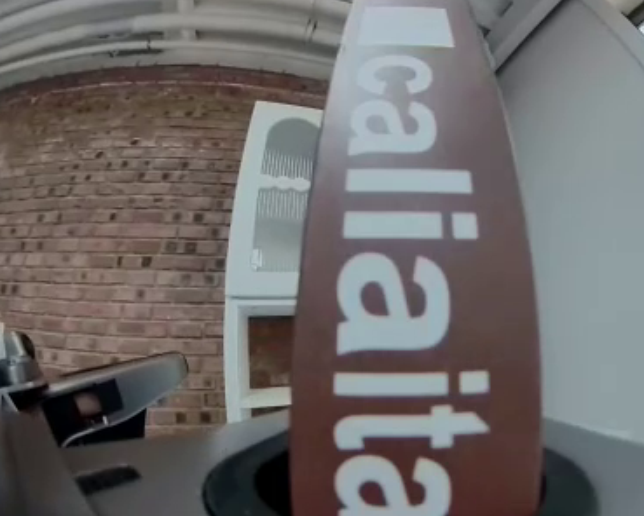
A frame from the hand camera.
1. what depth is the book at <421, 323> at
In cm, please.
It's roughly 5.0 centimetres from the lens.
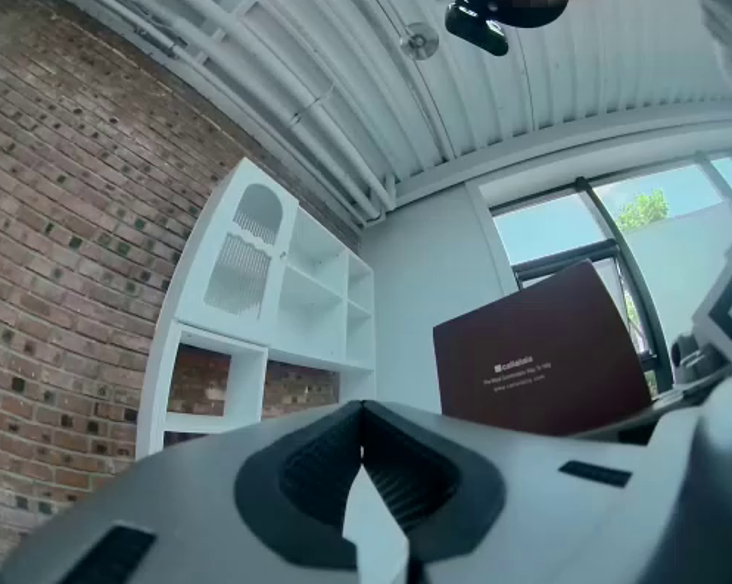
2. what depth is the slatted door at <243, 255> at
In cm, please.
It's roughly 65.9 centimetres from the lens.
